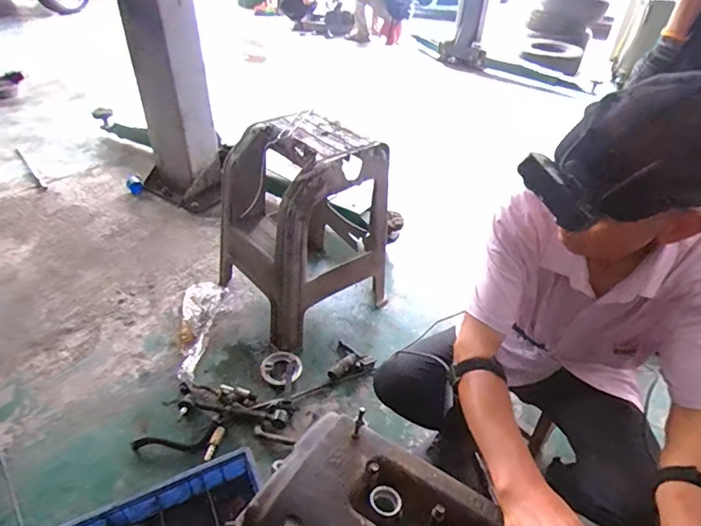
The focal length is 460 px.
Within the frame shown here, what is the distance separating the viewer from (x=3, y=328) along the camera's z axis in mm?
1403

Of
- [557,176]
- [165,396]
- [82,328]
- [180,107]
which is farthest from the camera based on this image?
[180,107]

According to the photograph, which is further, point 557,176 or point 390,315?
point 390,315

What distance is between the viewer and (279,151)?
4.300ft

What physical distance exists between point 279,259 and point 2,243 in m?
1.06

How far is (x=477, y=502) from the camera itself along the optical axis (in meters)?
0.54

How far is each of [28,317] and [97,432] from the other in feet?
1.69

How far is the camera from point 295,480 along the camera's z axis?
1.778ft

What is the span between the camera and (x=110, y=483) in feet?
3.58

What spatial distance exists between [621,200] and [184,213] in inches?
65.64

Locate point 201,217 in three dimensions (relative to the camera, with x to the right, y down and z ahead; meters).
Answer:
(-0.598, -0.181, 1.850)

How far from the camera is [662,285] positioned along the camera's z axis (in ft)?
2.29

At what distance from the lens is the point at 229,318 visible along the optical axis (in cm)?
150.6

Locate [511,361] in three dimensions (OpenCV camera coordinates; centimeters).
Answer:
(34.8, 21.2, 99.7)

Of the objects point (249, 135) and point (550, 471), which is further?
point (249, 135)

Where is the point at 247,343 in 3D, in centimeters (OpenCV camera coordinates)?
(-31.3, 24.7, 141.1)

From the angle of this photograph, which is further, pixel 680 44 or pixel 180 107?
pixel 180 107

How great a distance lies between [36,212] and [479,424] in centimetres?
174.3

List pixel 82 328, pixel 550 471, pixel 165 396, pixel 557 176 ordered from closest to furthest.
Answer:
pixel 557 176 → pixel 550 471 → pixel 165 396 → pixel 82 328

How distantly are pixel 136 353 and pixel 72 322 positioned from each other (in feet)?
0.77

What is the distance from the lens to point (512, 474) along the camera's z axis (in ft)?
1.79

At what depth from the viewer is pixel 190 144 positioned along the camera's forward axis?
1.90 m

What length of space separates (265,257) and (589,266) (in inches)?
36.88
